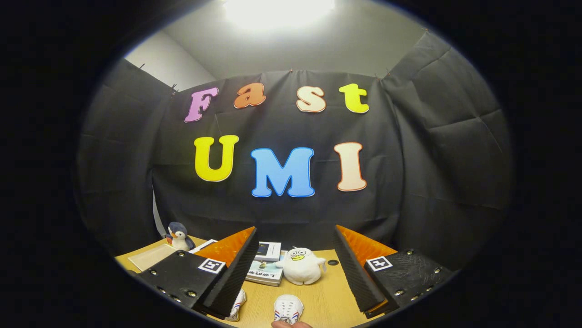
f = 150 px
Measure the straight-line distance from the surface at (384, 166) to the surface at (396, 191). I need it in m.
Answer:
0.199 meters
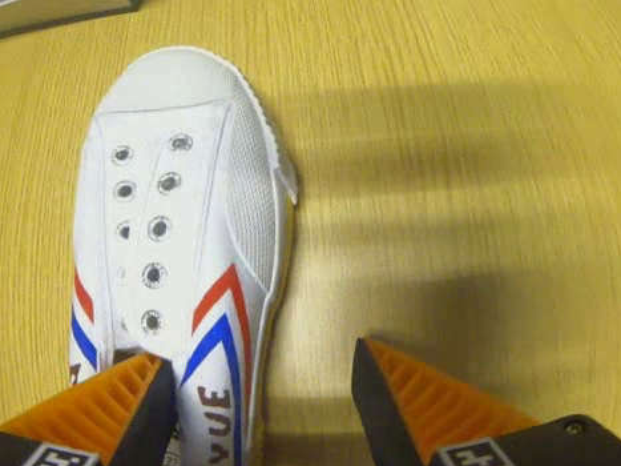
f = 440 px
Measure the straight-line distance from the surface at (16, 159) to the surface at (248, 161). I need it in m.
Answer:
0.183 meters
